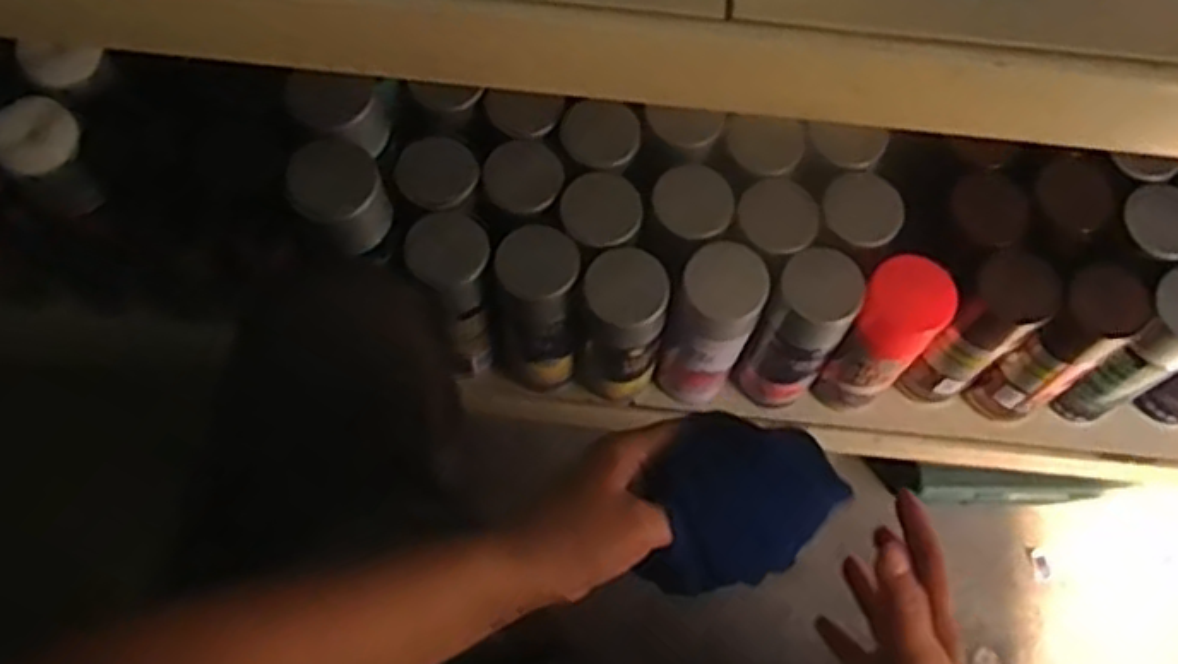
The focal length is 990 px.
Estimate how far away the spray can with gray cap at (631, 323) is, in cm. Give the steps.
Edge pixels: (634, 247), (605, 398)
Actual span ≈ 12.2 cm
Apparent span = √((634 − 605)² + (398 − 247)²) = 154 px
Depth = focal length × actual span ÷ apparent span = 990 × 12.2 ÷ 154 = 78.4 cm
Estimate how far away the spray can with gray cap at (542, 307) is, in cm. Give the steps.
Edge pixels: (542, 225), (531, 388)
Actual span ≈ 13.3 cm
Apparent span = √((542 − 531)² + (388 − 225)²) = 163 px
Depth = focal length × actual span ÷ apparent span = 990 × 13.3 ÷ 163 = 80.8 cm
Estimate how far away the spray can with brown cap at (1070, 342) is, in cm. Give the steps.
Edge pixels: (990, 419), (1135, 274)
Actual span ≈ 16.7 cm
Apparent span = √((1135 − 990)² + (419 − 274)²) = 205 px
Depth = focal length × actual span ÷ apparent span = 990 × 16.7 ÷ 205 = 80.6 cm
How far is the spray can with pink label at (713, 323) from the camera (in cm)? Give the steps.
Edge pixels: (742, 243), (675, 399)
Actual span ≈ 13.7 cm
Apparent span = √((742 − 675)² + (399 − 243)²) = 170 px
Depth = focal length × actual span ÷ apparent span = 990 × 13.7 ÷ 170 = 79.8 cm
